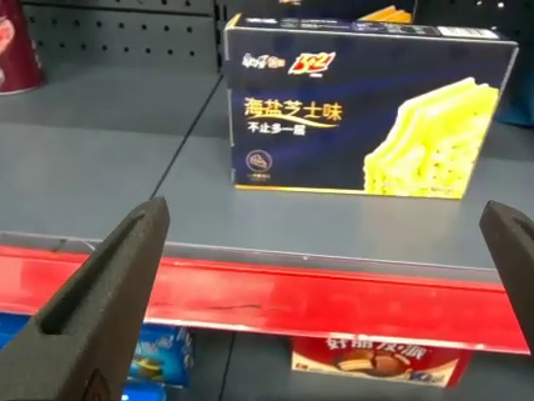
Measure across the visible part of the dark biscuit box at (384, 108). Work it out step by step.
Actual size ≈ 17.1 cm
Edge pixels: (230, 101), (493, 113)
Size in the image = √((493 - 230)² + (113 - 101)²) = 263 px
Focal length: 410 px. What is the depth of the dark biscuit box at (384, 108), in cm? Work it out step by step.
Depth = focal length · actual size / size in the image = 410 · 17.1 / 263 = 26.7 cm
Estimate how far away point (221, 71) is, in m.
0.476
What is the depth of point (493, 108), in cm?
26.2
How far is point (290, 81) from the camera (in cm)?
25.6
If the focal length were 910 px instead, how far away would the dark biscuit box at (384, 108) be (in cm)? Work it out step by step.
Depth = focal length · actual size / size in the image = 910 · 17.1 / 263 = 59.2 cm
